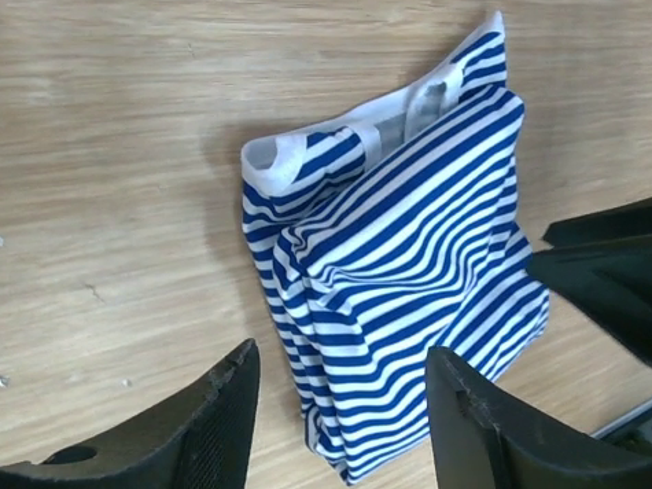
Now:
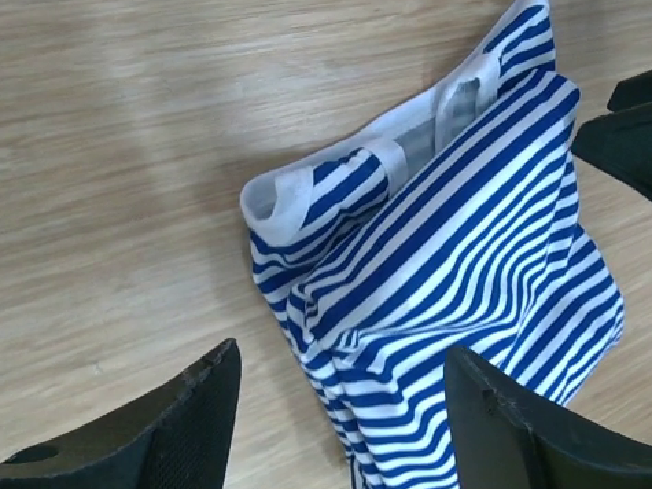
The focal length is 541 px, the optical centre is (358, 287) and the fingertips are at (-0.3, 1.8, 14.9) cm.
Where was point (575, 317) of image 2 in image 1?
[508, 302]
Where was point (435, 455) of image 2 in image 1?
[387, 398]
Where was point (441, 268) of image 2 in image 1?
[405, 228]
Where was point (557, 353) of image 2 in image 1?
[492, 329]
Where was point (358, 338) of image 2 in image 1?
[334, 280]
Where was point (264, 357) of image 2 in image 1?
[240, 305]
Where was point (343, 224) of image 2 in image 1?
[325, 189]
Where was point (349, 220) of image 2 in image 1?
[330, 186]
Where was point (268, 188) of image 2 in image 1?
[268, 146]
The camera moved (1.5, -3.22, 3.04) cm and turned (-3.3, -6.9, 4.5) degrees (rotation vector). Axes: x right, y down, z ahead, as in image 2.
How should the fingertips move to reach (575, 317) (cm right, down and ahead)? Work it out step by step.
Match in image 1: (508, 302)
Lens distortion: small
Corrected for the turn = (508, 302) rotated by (3.3, 6.9, -4.5) degrees = (581, 256)
Shift in y = 256 − 317 = -61 px
Pixels from centre = 256 − 287 = -31 px
Depth = (focal length × move down − pixels from centre × move ahead) / shift = (541 × (-3.22) − (-31) × 3.04) / (-61) = (-1742.02 − (-94.24)) / (-61) = -1647.78 / (-61) = 27.0 cm
Right of the camera = (x − centre x) × depth / focal length = (575 − 358) × 27.0 / 541 = 10.8 cm
Down from the camera = (y − centre y) × depth / focal length = (317 − 287) × 27.0 / 541 = 1.5 cm
From the fingertips = (right, down, depth) − fingertips = (10.8, 1.5, 27.0) − (-0.3, 1.8, 14.9) = (11.1, -0.3, 12.1) cm
Between the fingers? no
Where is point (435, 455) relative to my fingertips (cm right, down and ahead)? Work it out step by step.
Match in image 1: (387, 398)
Lens distortion: small
Corrected for the turn = (387, 398) rotated by (3.3, 6.9, -4.5) degrees = (460, 362)
Shift in y = 362 − 455 = -93 px
Pixels from centre = 362 − 287 = 75 px
Depth = (focal length × move down − pixels from centre × move ahead) / shift = (541 × (-3.22) − 75 × 3.04) / (-93) = (-1742.02 − 228) / (-93) = -1970.02 / (-93) = 21.2 cm
Right of the camera = (x − centre x) × depth / focal length = (435 − 358) × 21.2 / 541 = 3.0 cm
Down from the camera = (y − centre y) × depth / focal length = (455 − 287) × 21.2 / 541 = 6.6 cm
From the fingertips = (right, down, depth) − fingertips = (3.0, 6.6, 21.2) − (-0.3, 1.8, 14.9) = (3.3, 4.8, 6.3) cm
Between the fingers? no
